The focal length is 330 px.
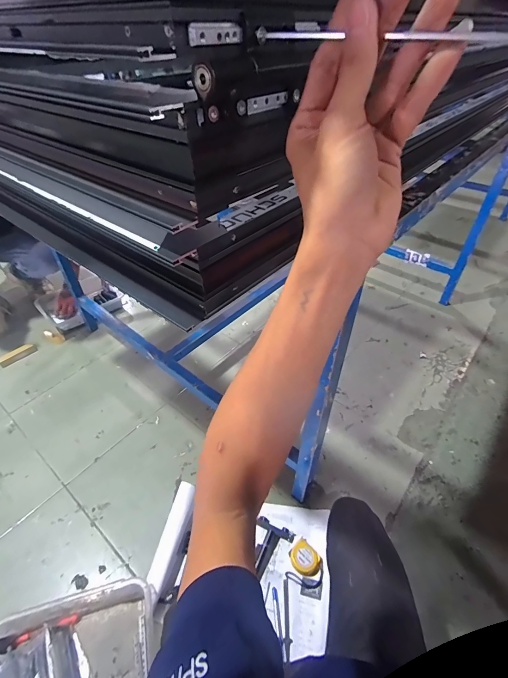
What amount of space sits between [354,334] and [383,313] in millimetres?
216

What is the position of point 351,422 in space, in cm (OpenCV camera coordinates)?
(33.0, 28.1, 113.1)

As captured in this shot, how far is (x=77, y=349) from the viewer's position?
1.388 m

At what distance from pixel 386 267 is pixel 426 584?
147.0cm

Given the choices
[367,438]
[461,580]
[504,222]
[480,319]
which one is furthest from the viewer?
[504,222]

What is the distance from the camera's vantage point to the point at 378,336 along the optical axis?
145.9 centimetres

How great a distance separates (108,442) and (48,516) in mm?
252

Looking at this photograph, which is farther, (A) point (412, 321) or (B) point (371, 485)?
(A) point (412, 321)

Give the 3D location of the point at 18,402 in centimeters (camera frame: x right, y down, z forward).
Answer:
(-84.3, 22.5, 119.8)

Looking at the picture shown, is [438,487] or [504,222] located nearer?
[438,487]

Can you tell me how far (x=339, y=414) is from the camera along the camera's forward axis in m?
1.157

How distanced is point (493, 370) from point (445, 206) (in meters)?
1.499

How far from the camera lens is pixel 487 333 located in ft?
4.622

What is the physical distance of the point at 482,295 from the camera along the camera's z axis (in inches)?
67.31

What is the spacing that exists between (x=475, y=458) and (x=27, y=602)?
1240mm

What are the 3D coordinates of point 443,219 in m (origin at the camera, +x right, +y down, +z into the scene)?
(1.310, -0.825, 2.313)

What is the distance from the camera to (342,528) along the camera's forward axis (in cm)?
71.4

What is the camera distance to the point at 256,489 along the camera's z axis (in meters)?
0.276

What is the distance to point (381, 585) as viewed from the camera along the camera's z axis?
0.579m

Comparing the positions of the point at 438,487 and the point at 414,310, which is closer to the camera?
the point at 438,487

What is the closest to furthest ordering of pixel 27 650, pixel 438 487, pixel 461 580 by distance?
pixel 27 650
pixel 461 580
pixel 438 487

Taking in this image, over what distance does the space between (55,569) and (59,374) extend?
695mm

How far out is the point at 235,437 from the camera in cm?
26.2
